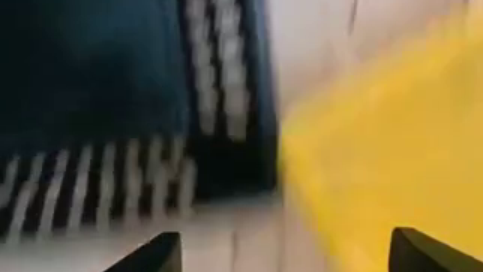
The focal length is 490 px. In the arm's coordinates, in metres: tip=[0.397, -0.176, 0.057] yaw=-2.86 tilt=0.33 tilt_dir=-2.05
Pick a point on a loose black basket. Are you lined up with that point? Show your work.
Loose black basket: at (24, 45)
Spot straight below the gripper: (224, 198)
Error right in the image ≈ -0.063 m
Error up in the image ≈ 0.051 m
Image right, in the arm's axes = (cos(yaw), sin(yaw)) = (cos(-2.86), sin(-2.86)) = (-0.961, -0.278)
Image up, in the arm's axes = (-sin(yaw), cos(yaw)) = (0.278, -0.961)
Move = error right · image right + error up · image up = -0.063 · (-0.961, -0.278) + 0.051 · (0.278, -0.961) = (0.075, -0.031) m
Target = tip + move = (0.397, -0.176) + (0.075, -0.031) = (0.472, -0.207) m
Length of the move = √(0.075² + (-0.031)²) = 0.081 m
Lined up (within 0.02 m)? 0.081 ≥ 0.02, so no
